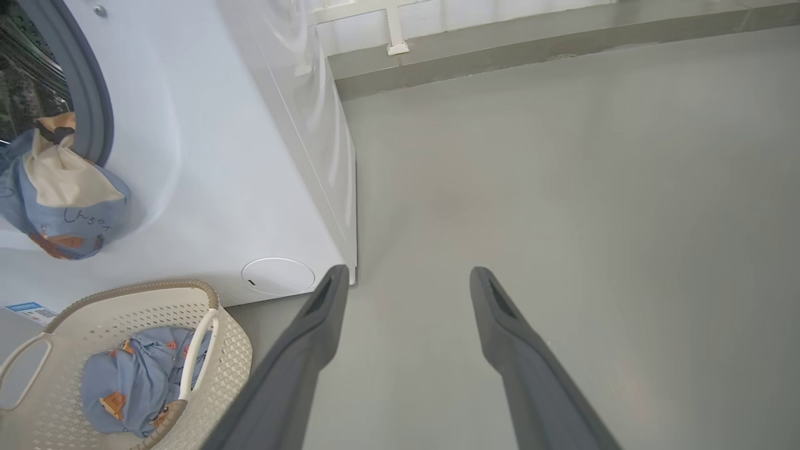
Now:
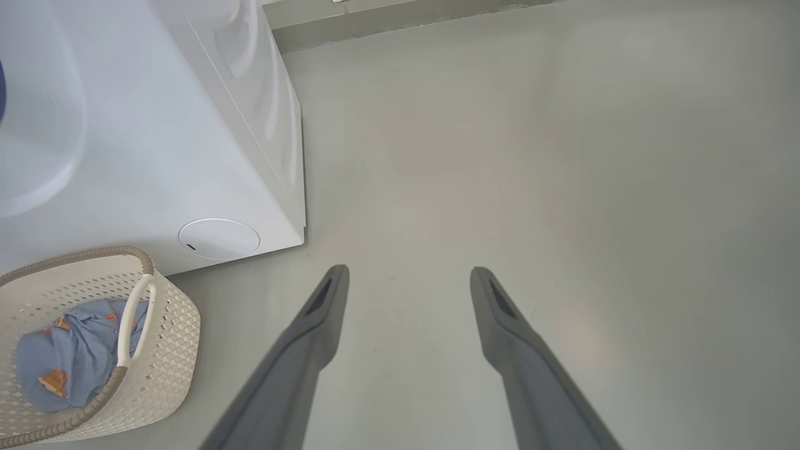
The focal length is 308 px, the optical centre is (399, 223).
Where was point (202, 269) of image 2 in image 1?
[258, 303]
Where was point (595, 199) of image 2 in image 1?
[661, 253]
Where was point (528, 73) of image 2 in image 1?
[581, 120]
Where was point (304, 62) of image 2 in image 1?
[362, 109]
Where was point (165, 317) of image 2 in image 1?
[223, 351]
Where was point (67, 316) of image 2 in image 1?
[132, 340]
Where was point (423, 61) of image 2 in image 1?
[473, 108]
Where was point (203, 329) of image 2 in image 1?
[253, 363]
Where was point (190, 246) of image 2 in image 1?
[250, 282]
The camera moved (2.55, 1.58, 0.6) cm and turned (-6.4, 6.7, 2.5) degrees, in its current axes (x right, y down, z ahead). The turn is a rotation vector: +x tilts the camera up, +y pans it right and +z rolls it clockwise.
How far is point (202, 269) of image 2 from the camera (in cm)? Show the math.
In image 1: (258, 303)
Lens distortion: small
Without the rotation = (258, 303) rotated by (6.4, -6.7, -2.5) degrees = (219, 278)
Parallax in x = 219 - 202 = 17 px
Pixels from centre = 219 - 399 = -180 px
Depth = (focal length * move right - pixels from centre * move ahead) / parallax = (308 * 2.55 - (-180) * 0.6) / 17 = (785.4 - (-108)) / 17 = 893.4 / 17 = 52.6 cm
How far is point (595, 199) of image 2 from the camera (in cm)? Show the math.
In image 1: (661, 253)
Lens distortion: small
Without the rotation = (661, 253) rotated by (6.4, -6.7, -2.5) degrees = (604, 208)
Parallax in x = 604 - 595 = 9 px, too small to triangulate
Depth ≈ 51.7 cm
